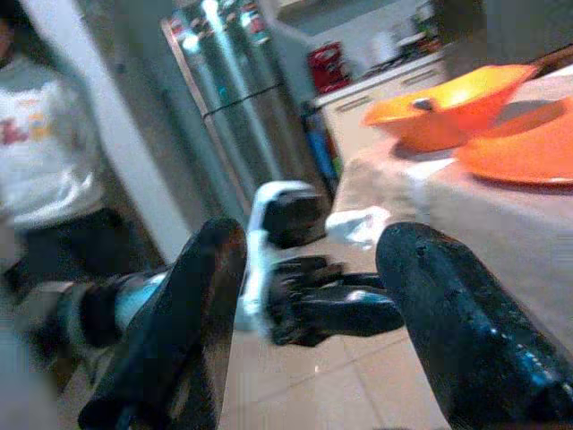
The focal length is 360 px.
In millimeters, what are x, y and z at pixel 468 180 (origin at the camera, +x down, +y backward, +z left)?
(-24, -292, -148)

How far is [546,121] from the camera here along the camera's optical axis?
346mm

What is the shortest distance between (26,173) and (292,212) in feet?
3.49

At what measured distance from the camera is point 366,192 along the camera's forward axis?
0.49 meters

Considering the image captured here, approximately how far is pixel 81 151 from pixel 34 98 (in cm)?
18.4

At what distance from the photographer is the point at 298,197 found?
0.822ft

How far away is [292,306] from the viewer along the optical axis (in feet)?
0.74

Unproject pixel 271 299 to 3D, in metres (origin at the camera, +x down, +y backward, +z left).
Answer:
(0.058, -0.237, 0.009)

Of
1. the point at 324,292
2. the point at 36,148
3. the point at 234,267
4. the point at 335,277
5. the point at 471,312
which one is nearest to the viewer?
the point at 471,312

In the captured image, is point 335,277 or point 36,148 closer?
point 335,277

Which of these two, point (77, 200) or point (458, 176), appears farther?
point (77, 200)

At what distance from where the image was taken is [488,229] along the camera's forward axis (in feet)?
0.82

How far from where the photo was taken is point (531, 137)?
32.6cm

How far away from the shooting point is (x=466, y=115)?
0.36 meters

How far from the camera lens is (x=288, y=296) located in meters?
0.23

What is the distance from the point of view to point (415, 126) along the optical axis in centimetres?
38.0

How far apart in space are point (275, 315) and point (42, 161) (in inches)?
42.18

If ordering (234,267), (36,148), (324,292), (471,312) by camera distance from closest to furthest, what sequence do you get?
(471,312) < (234,267) < (324,292) < (36,148)

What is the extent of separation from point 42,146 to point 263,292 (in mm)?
1056

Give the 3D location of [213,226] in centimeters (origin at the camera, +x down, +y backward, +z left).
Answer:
(0.4, -9.1, 1.8)

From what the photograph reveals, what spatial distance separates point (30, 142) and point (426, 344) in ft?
3.95

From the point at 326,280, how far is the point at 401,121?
20.7 cm

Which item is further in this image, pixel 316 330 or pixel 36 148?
pixel 36 148
